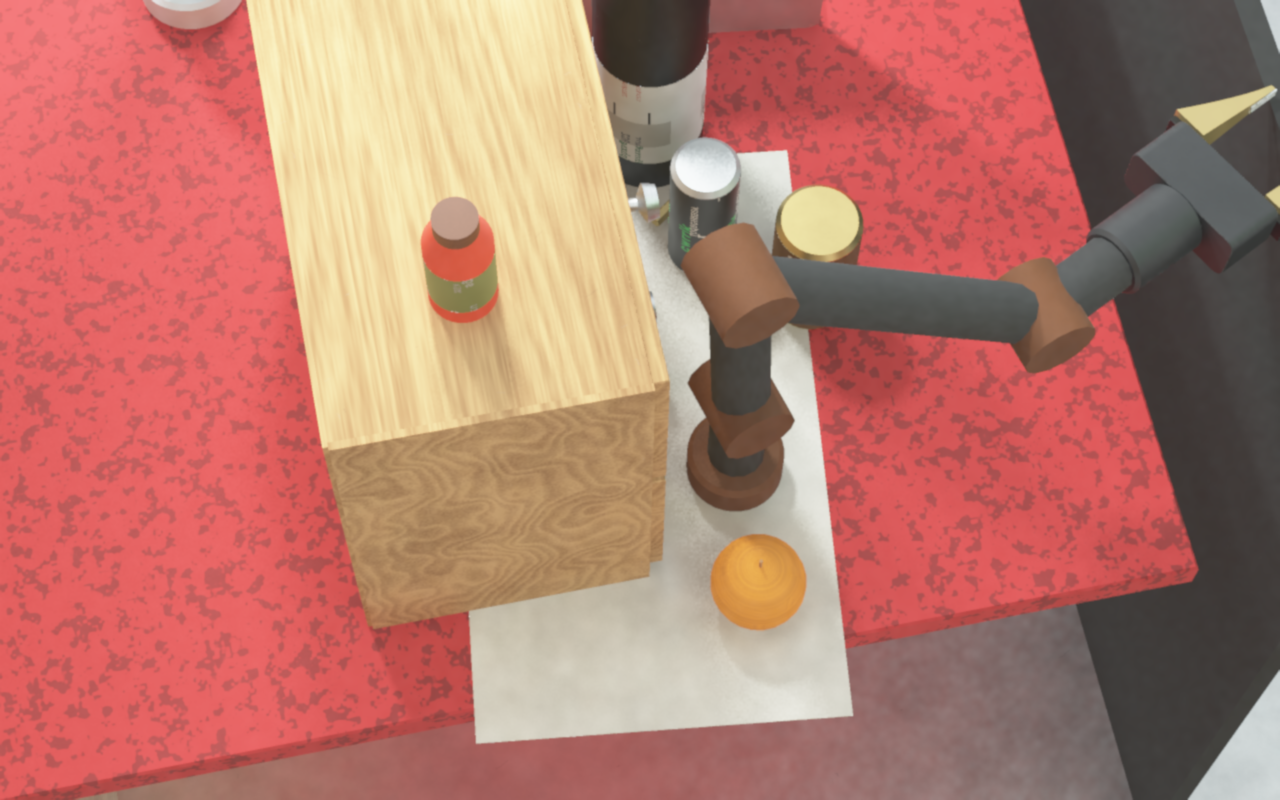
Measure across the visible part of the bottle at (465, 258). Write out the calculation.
Real span ≈ 4.5 cm
Opposite edges: (423, 264), (495, 255)
Span in the image = sqrt((495 - 423)^2 + (264 - 255)^2) = 73 px
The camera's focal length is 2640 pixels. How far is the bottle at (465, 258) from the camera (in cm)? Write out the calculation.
Distance from the camera = focal length * real span / span in the image = 2640 * 4.5 / 73 = 162.7 cm
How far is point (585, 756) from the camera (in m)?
2.773
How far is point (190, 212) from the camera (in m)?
2.110
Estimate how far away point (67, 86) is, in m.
2.158
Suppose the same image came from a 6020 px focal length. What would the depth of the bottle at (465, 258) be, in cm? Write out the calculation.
Distance from the camera = focal length * real span / span in the image = 6020 * 4.5 / 73 = 371.1 cm
